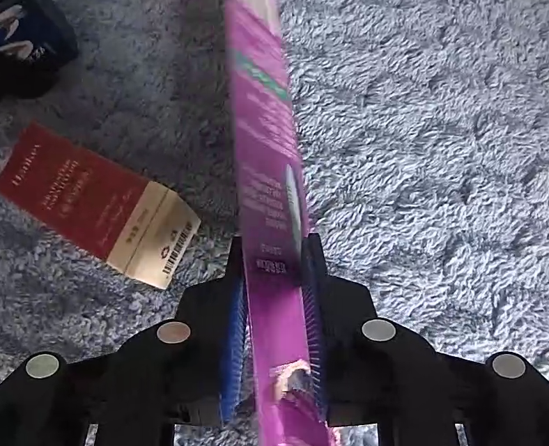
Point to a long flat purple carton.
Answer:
(269, 137)

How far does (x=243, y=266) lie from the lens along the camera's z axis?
107 millimetres

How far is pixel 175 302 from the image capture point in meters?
0.142

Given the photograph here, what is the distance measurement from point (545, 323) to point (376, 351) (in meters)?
0.096

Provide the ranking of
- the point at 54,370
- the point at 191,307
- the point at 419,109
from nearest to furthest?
the point at 54,370
the point at 191,307
the point at 419,109

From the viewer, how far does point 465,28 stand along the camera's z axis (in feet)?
0.528

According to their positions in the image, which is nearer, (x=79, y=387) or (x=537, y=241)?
(x=79, y=387)

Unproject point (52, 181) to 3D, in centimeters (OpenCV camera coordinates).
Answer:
(-7.3, -1.1, 12.7)

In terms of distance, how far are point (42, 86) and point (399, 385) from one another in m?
0.181

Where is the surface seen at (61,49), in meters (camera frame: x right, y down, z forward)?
(-0.095, -0.072, 0.160)

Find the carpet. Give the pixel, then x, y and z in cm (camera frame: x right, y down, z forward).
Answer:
[548,109], at (11.6, -4.3, 14.9)

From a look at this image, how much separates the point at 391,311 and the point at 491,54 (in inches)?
4.57

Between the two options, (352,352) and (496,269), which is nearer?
(352,352)

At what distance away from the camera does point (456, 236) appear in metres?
0.140

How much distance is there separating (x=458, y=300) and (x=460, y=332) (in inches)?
0.45

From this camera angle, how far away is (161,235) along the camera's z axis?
0.420 ft

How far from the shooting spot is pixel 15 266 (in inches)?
5.87

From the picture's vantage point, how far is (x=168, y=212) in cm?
12.8

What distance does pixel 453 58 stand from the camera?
0.518ft
